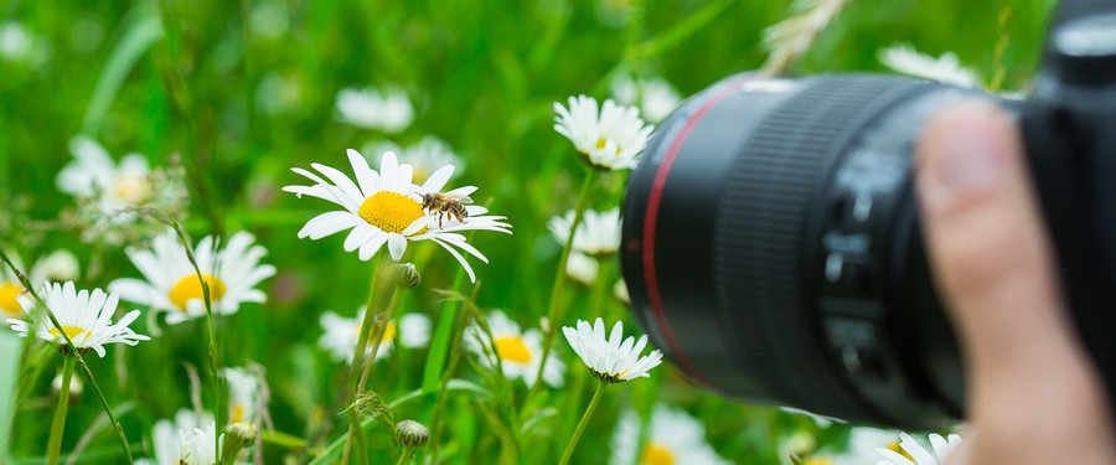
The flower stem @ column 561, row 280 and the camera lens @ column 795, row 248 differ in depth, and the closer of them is the camera lens.
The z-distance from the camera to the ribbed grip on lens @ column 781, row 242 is 48 cm.
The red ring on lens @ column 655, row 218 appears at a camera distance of 52 cm.
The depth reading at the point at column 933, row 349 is 46 cm.
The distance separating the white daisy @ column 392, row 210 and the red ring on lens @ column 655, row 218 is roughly 7 cm.
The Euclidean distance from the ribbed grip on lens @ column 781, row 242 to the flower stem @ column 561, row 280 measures 9 cm.
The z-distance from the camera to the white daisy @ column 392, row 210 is 50 cm.
